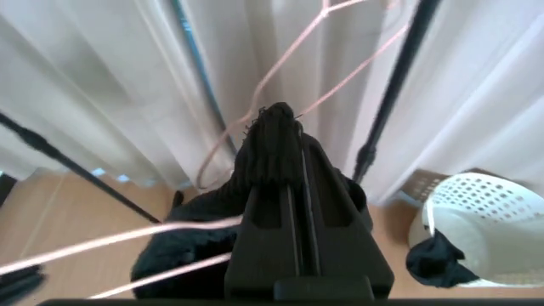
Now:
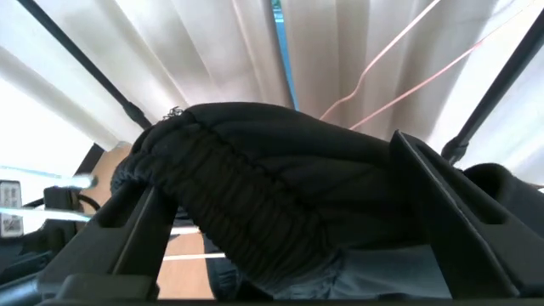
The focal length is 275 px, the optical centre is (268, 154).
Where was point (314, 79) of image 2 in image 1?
[237, 92]
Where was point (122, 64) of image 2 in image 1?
[24, 85]
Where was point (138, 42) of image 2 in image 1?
[40, 60]
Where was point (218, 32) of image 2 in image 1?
[130, 49]
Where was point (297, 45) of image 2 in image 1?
[213, 60]
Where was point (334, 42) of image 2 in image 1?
[252, 55]
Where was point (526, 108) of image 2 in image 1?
[427, 109]
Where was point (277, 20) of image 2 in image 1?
[189, 36]
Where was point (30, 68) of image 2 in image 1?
out of view
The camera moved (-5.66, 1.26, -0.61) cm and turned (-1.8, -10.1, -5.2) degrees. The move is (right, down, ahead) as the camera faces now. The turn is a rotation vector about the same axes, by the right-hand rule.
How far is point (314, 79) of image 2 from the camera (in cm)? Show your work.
Match in image 1: (237, 92)
Lens distortion: small
Without the rotation = (237, 92) rotated by (1.8, 10.1, 5.2) degrees = (292, 83)
Disparity in x = 292 − 314 = -22 px
Pixels from centre = 292 − 268 = 24 px
Depth = (focal length × move right − pixels from centre × move ahead) / disparity = (275 × (-5.66) − 24 × (-0.61)) / (-22) = (-1556.5 − (-14.64)) / (-22) = -1541.86 / (-22) = 70.1 cm
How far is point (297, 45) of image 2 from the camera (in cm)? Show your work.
Match in image 1: (213, 60)
Lens distortion: small
Without the rotation = (213, 60) rotated by (1.8, 10.1, 5.2) degrees = (271, 49)
Disparity in x = 271 − 297 = -26 px
Pixels from centre = 271 − 268 = 3 px
Depth = (focal length × move right − pixels from centre × move ahead) / disparity = (275 × (-5.66) − 3 × (-0.61)) / (-26) = (-1556.5 − (-1.83)) / (-26) = -1554.67 / (-26) = 59.8 cm
